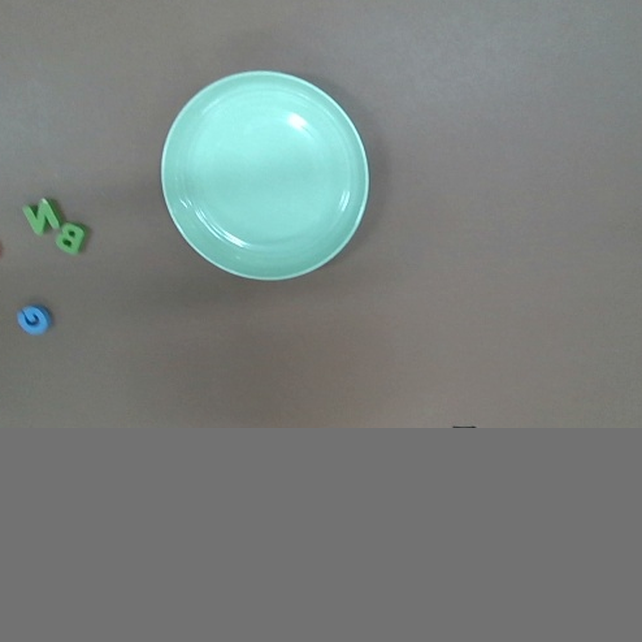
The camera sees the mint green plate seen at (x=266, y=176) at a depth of 498 millimetres.
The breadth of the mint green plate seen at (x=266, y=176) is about 197 millimetres.
